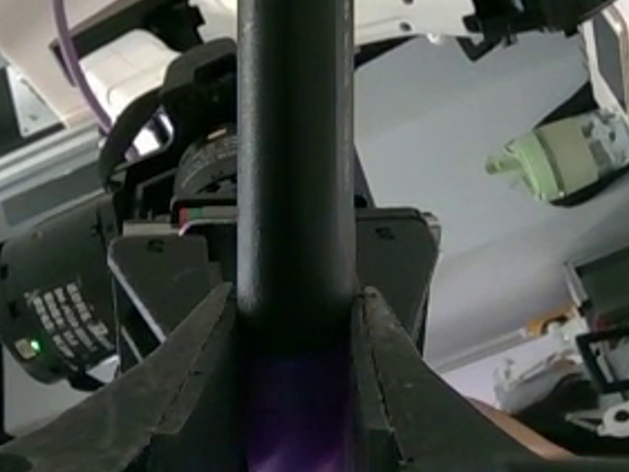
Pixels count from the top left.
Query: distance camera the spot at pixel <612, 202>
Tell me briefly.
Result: Somewhere near 113.7 in.
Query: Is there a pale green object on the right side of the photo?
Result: Yes, there is a pale green object on the right.
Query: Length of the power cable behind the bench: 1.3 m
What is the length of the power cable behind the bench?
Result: It is 1.3 m.
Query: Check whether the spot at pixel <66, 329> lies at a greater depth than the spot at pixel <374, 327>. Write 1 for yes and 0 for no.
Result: 1
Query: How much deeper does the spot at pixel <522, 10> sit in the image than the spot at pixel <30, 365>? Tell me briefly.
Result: Looks like 5.4 in.
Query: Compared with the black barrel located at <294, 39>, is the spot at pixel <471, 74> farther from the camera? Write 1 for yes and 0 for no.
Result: 1
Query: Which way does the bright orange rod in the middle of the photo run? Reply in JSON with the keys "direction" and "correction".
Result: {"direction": "vertical", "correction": "The rod is not orange; it is black with a purple lower part."}
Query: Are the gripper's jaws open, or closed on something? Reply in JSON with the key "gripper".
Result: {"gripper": "closed on an object"}
